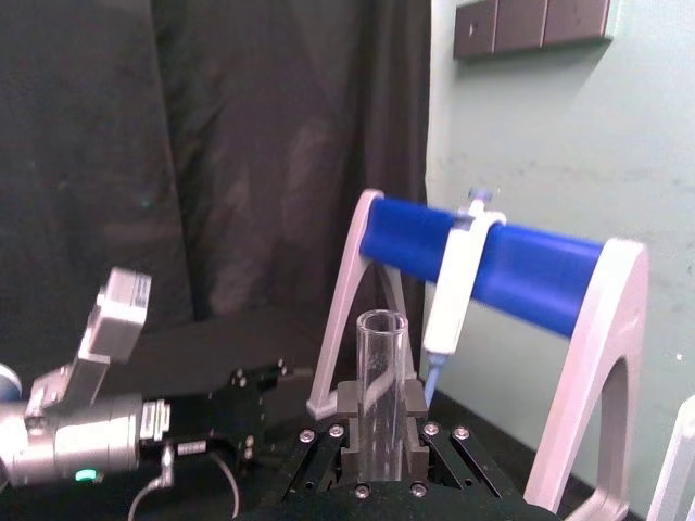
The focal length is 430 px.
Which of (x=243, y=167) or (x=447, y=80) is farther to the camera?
(x=447, y=80)

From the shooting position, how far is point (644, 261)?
0.274 meters

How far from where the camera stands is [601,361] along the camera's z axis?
10.85 inches

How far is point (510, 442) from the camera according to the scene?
1.592ft

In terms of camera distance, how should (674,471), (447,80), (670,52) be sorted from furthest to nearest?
(447,80)
(670,52)
(674,471)

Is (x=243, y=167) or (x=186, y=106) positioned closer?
(x=186, y=106)

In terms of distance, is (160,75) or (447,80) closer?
(160,75)

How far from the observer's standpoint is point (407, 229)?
17.21 inches

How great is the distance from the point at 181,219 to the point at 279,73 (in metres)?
0.297

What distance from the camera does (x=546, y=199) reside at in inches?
28.37

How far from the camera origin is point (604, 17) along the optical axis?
22.68 inches

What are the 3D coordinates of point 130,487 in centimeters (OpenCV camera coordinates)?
(-21.3, 22.4, 41.8)

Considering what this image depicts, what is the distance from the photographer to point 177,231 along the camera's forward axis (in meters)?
0.710

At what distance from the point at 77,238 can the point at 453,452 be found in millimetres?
668

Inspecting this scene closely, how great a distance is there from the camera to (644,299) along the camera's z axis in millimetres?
291

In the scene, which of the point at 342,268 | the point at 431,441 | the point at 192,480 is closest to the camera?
the point at 431,441

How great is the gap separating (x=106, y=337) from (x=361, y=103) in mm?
679

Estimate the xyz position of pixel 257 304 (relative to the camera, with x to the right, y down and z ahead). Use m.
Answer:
(-0.173, 0.084, 0.834)

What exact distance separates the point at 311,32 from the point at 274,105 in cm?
14.0

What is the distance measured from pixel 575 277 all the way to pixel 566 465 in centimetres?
12.8

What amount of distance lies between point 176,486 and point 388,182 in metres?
0.639

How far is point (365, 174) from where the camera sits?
0.848 meters

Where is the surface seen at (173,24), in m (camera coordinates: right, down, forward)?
(-0.254, -0.347, 0.620)
